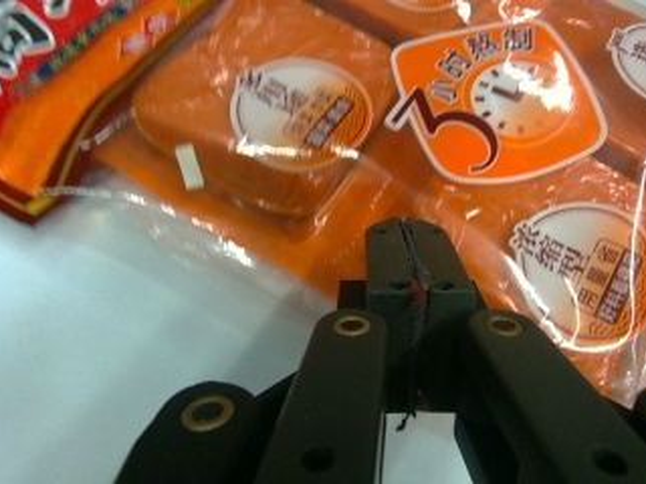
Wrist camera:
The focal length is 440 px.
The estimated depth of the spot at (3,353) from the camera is 11.1 cm.
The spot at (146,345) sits 11.3 cm from the camera.
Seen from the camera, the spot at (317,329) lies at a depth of 7.0 cm.
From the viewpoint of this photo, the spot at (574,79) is 10.8 cm away.
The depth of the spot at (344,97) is 11.3 cm.
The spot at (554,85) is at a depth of 11.5 cm.
